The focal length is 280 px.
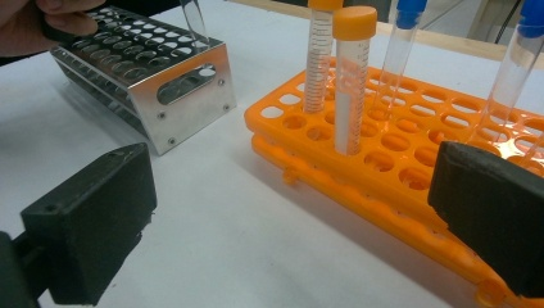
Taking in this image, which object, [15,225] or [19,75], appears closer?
[15,225]

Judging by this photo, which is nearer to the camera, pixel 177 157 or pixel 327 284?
pixel 327 284

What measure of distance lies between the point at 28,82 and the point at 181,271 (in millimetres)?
405

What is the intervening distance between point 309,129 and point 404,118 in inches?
2.73

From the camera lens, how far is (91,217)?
61 mm

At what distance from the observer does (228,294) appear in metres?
0.170

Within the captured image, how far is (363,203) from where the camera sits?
180 mm

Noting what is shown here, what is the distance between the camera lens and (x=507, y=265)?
65mm

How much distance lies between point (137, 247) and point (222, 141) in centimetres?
11.9

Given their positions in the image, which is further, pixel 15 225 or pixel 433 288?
pixel 15 225

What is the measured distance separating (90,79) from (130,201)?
0.288m

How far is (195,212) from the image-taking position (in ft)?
0.707

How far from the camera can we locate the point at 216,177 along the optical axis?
24.0 cm

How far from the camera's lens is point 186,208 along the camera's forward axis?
219 millimetres

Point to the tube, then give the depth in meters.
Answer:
(194, 21), 0.254 meters

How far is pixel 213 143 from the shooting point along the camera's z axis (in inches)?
10.74

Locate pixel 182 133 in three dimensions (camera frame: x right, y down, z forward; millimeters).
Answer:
(-87, -19, 273)

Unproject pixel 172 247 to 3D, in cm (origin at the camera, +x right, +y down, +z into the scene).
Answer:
(-7.0, 6.6, 19.6)
